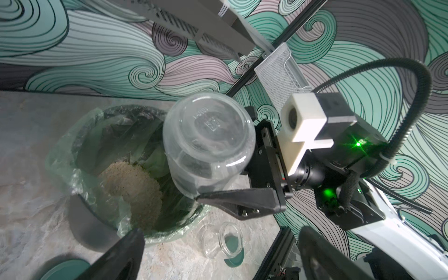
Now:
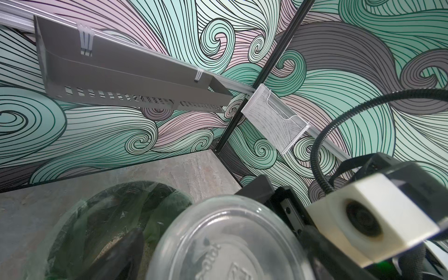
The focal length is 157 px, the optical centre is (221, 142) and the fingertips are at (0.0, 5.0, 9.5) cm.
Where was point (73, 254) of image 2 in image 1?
[89, 158]
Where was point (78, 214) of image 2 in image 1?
[95, 121]
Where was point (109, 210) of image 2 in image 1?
[122, 128]
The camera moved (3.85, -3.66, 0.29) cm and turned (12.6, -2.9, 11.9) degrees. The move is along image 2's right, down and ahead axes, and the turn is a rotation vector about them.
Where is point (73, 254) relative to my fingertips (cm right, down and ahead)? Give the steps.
In image 1: (89, 158)
Lens distortion: small, but non-square pixels can throw off triangulation
Depth ≈ 20.9 cm
Right of the camera ≈ -19.7 cm
Down from the camera ≈ 14.0 cm
From the fingertips = (right, down, depth) - fingertips = (-19.7, 14.0, 20.9) - (0.0, 5.0, 9.5) = (-19.7, 9.0, 11.4) cm
Is that point where the fingertips would close? no
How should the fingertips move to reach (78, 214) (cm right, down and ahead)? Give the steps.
In image 1: (95, 121)
Lens distortion: small, but non-square pixels can throw off triangulation
Depth ≈ 20.7 cm
Right of the camera ≈ -18.9 cm
Down from the camera ≈ 8.9 cm
From the fingertips = (right, down, depth) - fingertips = (-18.9, 8.9, 20.7) - (0.0, 5.0, 9.5) = (-18.9, 3.9, 11.2) cm
Is that point where the fingertips would close? no
